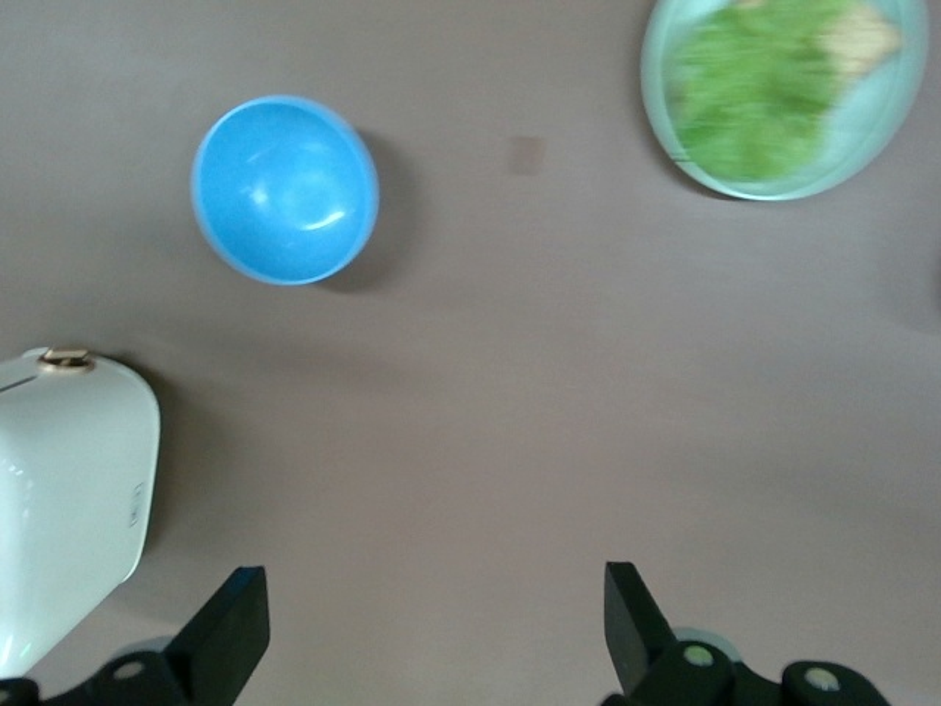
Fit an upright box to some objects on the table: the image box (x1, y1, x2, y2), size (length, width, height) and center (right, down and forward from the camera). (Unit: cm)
blue bowl: [191, 96, 379, 285]; [13.4, 13.3, 5.2]; [-13.9, -12.6, 44.9] cm

